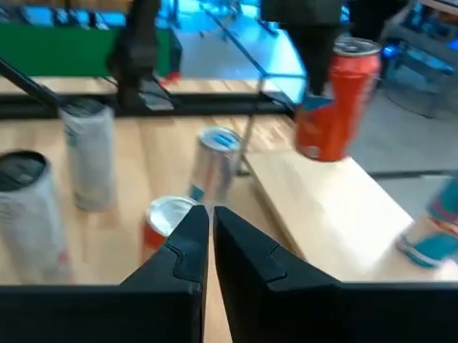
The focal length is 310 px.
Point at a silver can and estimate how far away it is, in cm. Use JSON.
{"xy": [86, 114], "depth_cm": 35.2}
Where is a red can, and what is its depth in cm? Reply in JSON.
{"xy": [327, 123], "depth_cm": 32.3}
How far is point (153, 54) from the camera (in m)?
0.575
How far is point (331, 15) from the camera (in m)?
0.224
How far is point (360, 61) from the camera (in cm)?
27.8
